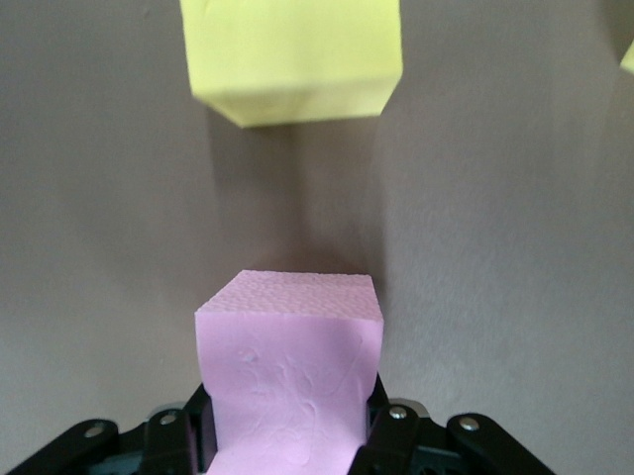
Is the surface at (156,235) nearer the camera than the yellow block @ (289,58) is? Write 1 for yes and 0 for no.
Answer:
0
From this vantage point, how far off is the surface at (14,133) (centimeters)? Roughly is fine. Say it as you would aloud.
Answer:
seventeen centimetres
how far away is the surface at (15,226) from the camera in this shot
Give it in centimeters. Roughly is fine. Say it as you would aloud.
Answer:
eighteen centimetres
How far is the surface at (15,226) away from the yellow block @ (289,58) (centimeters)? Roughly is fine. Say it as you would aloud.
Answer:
sixteen centimetres
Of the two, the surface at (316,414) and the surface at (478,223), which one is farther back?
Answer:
the surface at (478,223)
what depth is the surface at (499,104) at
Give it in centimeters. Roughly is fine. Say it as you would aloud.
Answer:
sixteen centimetres
